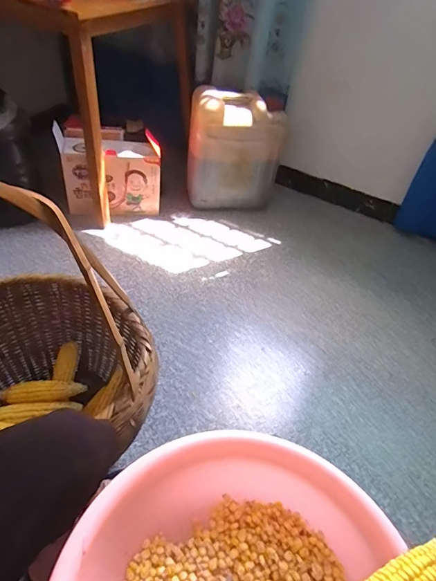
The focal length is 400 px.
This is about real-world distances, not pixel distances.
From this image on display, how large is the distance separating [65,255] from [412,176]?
1285 millimetres

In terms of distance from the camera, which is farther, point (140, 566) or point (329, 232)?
point (329, 232)

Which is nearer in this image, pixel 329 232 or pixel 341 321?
pixel 341 321

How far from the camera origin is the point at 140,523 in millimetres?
433

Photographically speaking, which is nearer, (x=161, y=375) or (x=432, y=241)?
(x=161, y=375)

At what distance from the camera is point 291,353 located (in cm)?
111.7

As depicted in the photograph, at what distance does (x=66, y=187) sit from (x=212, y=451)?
1205 mm

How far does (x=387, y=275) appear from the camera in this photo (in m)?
1.449

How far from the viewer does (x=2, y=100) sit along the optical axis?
3.788 ft

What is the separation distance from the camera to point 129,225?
4.834 ft

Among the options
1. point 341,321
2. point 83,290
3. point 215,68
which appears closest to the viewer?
point 83,290

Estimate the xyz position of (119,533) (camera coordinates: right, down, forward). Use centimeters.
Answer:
(-10.3, 25.5, 42.0)

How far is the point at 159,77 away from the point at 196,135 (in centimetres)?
50.3

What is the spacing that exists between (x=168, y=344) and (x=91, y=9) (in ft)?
3.011

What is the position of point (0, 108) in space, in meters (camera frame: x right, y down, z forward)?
(-0.620, -0.517, 1.142)

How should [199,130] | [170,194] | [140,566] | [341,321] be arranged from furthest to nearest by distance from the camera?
[170,194]
[199,130]
[341,321]
[140,566]

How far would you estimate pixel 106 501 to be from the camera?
1.236ft

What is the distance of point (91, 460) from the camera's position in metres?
0.390

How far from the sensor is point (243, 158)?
142.8 cm

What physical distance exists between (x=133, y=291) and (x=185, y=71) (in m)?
1.040

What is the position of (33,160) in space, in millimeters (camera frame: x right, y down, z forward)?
(-598, -421, 1300)

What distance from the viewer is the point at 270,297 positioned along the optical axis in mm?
1279

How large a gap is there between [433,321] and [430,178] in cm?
54.5
